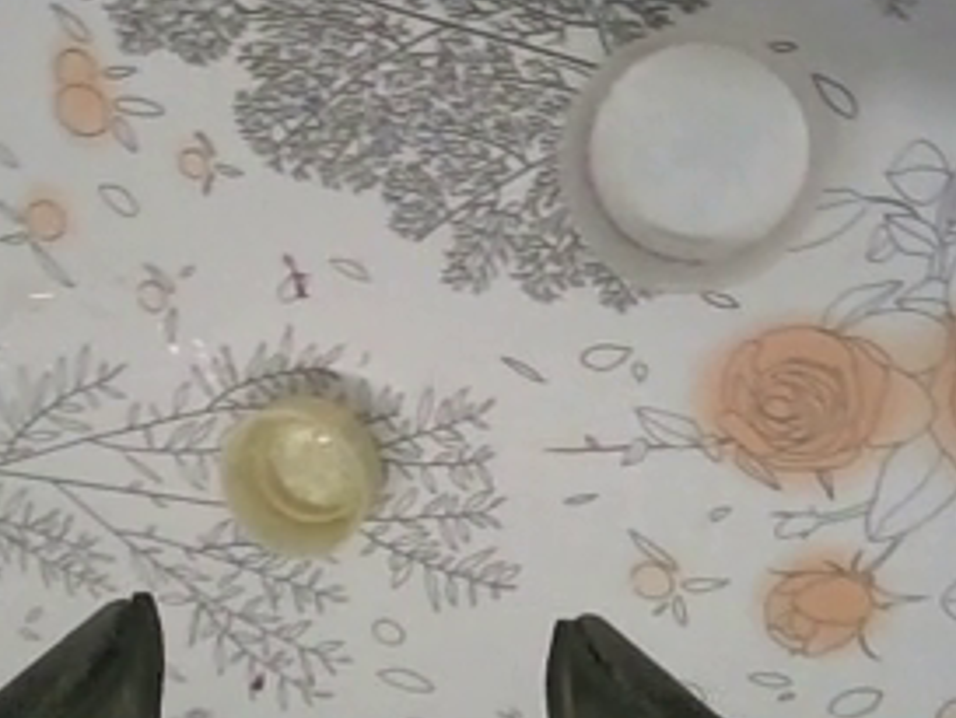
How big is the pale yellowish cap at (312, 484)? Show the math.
True size ≈ 2.9 cm
Edges: (249, 421), (355, 527)
Apparent size = √((355 - 249)² + (527 - 421)²) = 150 px
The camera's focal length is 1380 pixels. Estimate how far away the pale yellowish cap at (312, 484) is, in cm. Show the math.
Depth = focal length · true size / apparent size = 1380 · 2.9 / 150 = 26.7 cm
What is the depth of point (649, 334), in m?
0.239
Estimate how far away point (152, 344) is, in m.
0.275
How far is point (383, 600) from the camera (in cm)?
27.8
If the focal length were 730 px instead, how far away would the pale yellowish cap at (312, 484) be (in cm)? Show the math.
Depth = focal length · true size / apparent size = 730 · 2.9 / 150 = 14.1 cm
